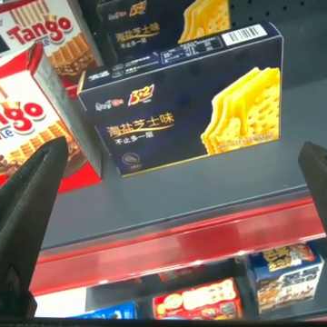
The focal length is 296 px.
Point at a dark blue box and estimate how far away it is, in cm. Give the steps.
Pixel: (182, 108)
Edge pixels: (94, 124), (281, 76)
Span in pixels = sqrt((281 - 94)^2 + (124 - 76)^2) = 193 px
True span: about 16.0 cm
Distance = focal length * true span / span in pixels = 296 * 16.0 / 193 = 24.5 cm
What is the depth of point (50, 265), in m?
0.270
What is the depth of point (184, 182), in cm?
27.8
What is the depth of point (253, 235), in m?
0.253
